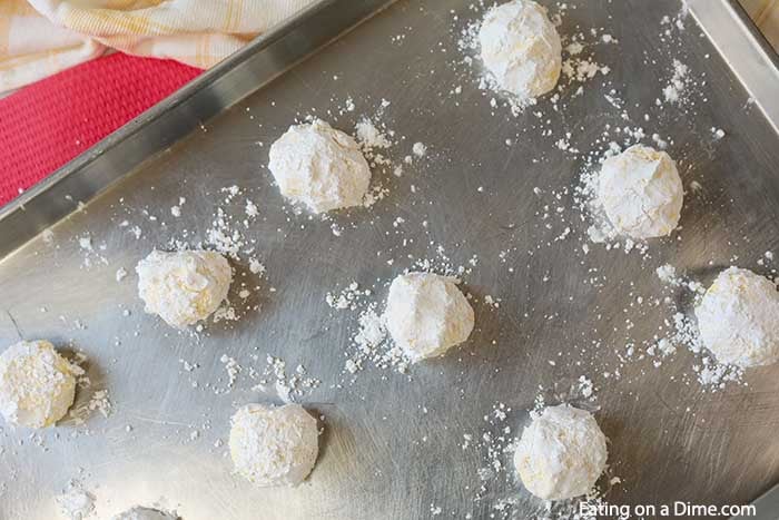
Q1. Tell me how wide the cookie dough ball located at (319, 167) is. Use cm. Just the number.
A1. 3.7

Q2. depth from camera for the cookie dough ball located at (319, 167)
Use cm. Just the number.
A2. 46.0

